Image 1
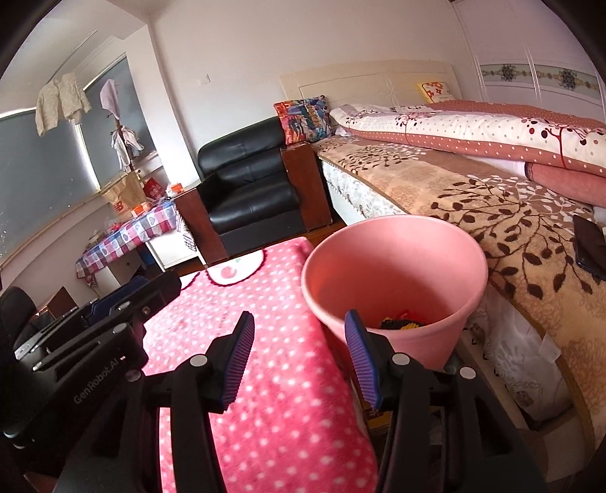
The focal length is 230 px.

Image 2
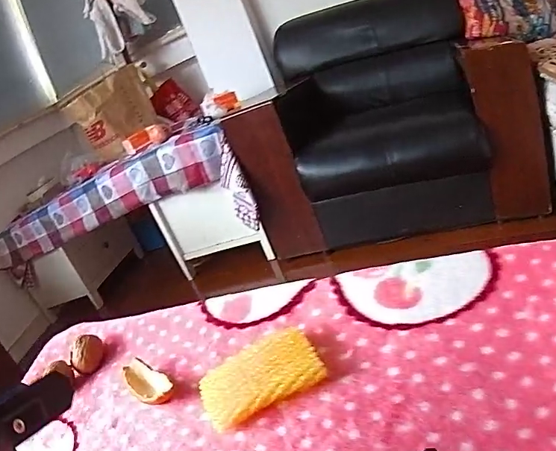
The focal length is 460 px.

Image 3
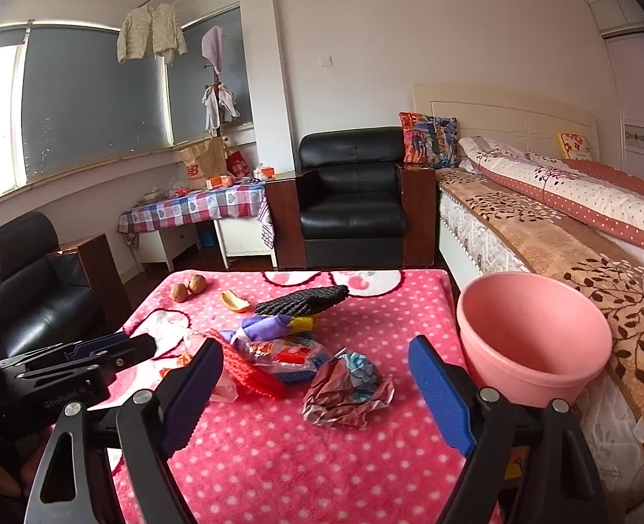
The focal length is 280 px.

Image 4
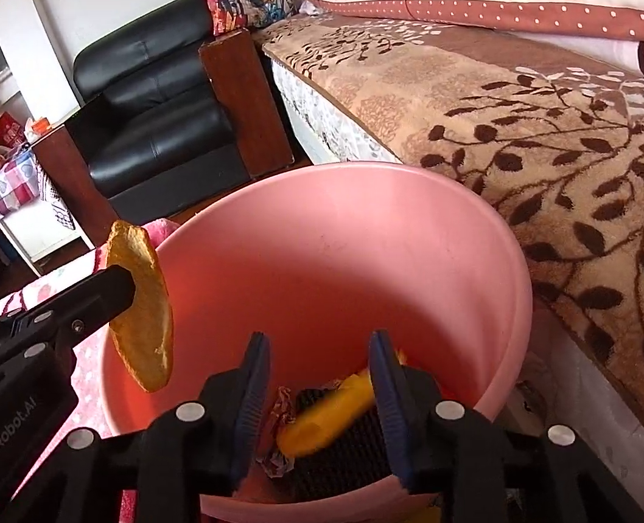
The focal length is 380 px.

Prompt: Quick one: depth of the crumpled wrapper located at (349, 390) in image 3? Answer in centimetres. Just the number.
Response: 22.6

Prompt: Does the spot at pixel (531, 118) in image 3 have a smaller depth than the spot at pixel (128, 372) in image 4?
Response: Nope

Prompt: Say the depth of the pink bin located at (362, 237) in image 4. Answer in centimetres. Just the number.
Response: 27.6

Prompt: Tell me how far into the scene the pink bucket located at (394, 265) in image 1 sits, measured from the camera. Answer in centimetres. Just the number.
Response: 36.6

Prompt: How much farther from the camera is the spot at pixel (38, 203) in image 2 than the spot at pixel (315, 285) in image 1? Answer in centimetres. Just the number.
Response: 164.4

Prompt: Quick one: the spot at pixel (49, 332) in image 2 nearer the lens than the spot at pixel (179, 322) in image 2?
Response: Nope

